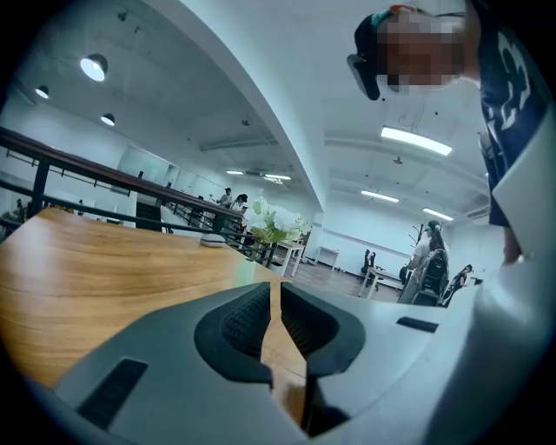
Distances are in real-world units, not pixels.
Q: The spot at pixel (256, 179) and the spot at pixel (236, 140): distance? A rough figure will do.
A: Around 218cm.
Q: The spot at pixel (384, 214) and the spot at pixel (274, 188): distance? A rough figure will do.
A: Around 460cm.
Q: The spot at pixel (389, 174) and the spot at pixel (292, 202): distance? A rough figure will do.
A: Around 361cm.
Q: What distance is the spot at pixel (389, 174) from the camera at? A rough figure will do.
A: Around 300cm.
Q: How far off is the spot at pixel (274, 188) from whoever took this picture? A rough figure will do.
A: Around 571cm.
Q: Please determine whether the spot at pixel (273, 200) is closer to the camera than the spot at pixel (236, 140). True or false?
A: False.
